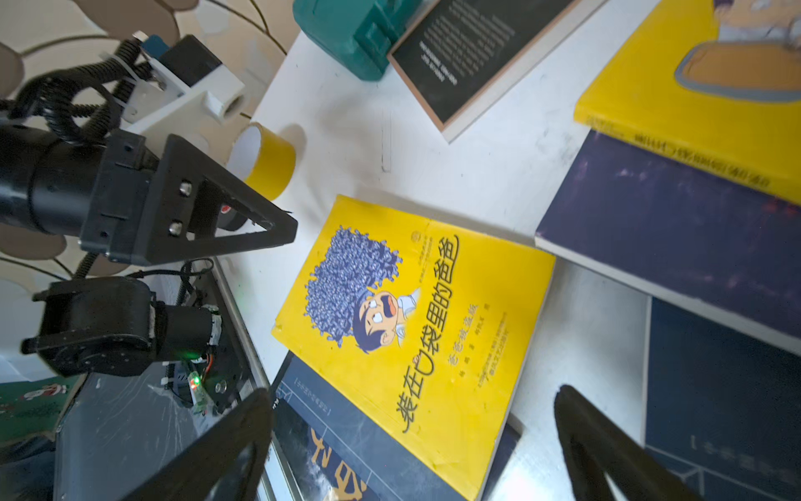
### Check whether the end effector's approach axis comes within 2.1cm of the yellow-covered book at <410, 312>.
no

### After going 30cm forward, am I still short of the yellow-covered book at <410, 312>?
no

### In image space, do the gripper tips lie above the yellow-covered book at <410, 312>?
no

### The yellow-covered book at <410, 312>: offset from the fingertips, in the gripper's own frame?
right 0.1cm / down 4.9cm / forward 10.6cm

